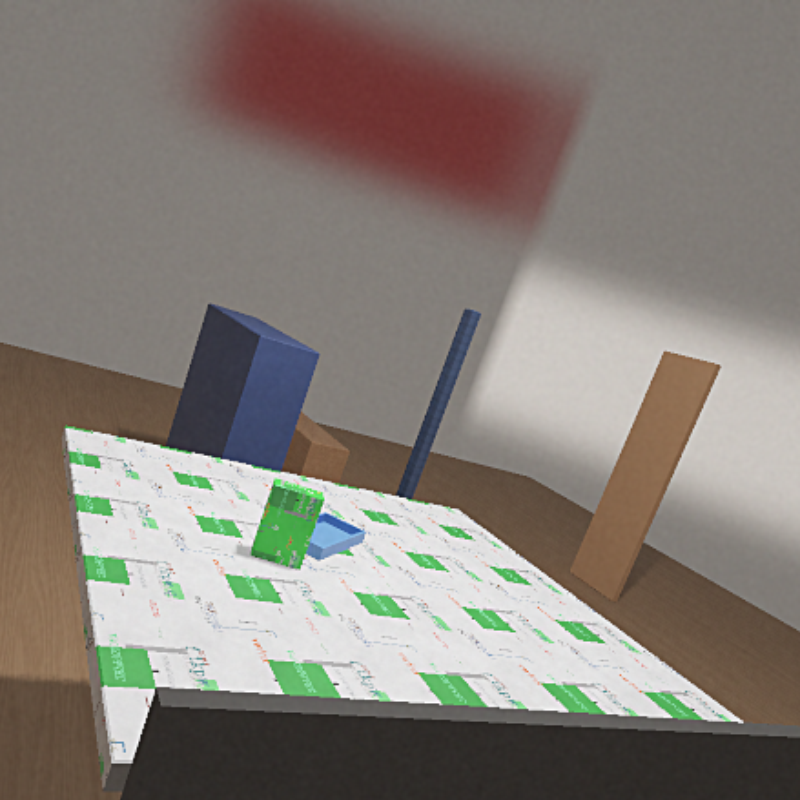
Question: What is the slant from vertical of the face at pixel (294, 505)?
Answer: Approx. 0°.

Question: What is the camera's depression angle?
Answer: Approx. 6°.

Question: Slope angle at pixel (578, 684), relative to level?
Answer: Approx. 0°.

